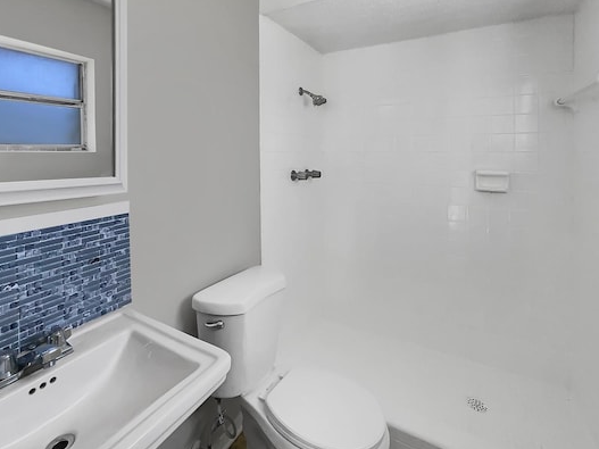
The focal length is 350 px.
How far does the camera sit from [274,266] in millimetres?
1983

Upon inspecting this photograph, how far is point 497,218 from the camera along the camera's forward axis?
2032mm

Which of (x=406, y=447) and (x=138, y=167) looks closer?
(x=138, y=167)

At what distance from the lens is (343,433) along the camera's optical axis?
3.99ft

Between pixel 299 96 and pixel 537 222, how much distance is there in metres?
1.52

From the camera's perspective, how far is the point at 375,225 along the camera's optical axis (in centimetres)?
238

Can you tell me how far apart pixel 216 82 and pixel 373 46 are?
4.16 ft

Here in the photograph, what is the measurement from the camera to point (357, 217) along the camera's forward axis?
2434mm

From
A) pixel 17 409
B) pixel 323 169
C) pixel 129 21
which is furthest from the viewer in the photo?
pixel 323 169

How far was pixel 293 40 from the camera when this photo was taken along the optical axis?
2.03 m

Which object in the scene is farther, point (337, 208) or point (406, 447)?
point (337, 208)

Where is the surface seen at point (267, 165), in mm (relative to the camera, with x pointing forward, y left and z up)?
(1844, 175, 322)

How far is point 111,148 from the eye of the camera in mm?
1037

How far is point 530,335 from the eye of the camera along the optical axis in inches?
80.4

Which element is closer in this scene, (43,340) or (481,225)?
(43,340)

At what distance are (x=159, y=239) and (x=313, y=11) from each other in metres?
1.35

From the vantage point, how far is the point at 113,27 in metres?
1.01

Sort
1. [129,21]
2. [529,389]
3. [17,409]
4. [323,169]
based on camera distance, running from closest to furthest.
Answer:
[17,409] → [129,21] → [529,389] → [323,169]

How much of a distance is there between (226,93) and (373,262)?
58.7 inches

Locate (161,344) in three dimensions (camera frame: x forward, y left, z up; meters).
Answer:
(1.00, 0.40, -0.34)

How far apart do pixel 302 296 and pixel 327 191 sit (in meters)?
0.76

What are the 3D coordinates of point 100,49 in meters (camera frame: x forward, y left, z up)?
(0.99, 0.60, 0.53)

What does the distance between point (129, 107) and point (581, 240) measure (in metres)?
2.12
